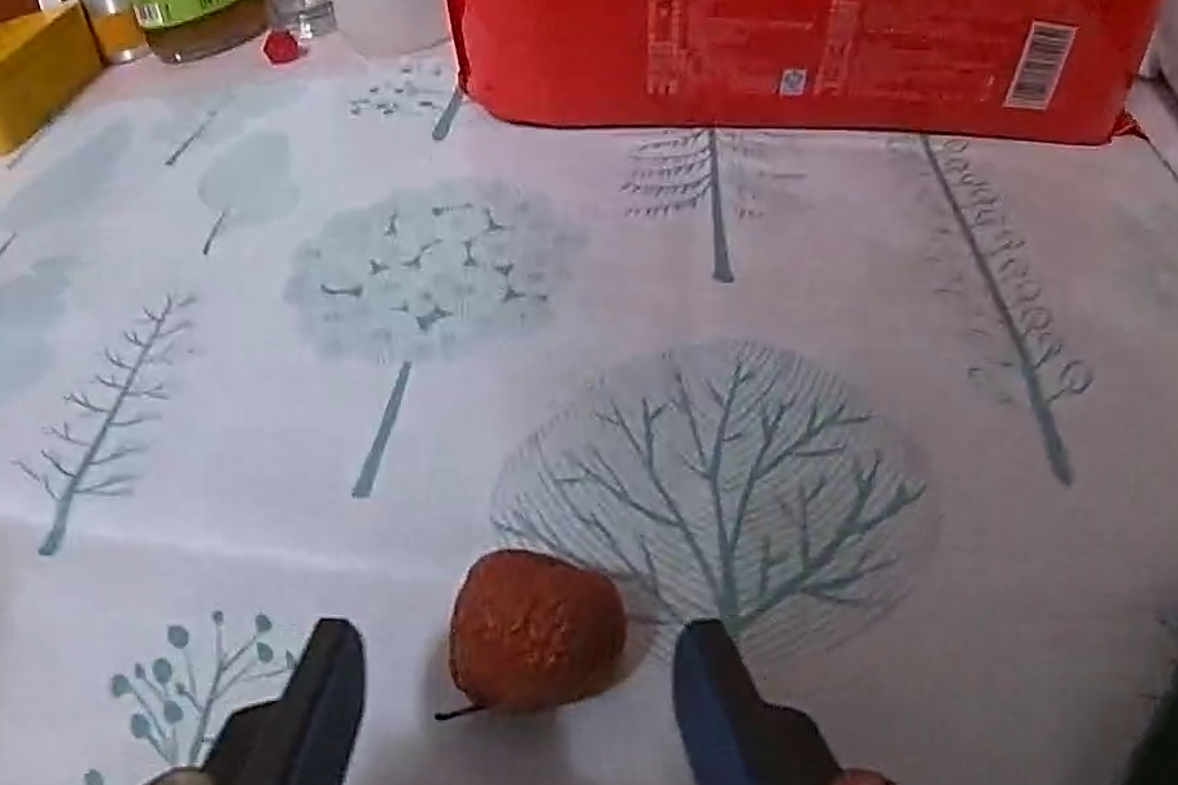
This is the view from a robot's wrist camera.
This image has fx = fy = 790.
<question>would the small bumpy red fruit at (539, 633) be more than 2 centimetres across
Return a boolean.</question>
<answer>True</answer>
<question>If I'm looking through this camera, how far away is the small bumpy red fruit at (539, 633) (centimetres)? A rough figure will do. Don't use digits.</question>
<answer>Thirteen centimetres</answer>
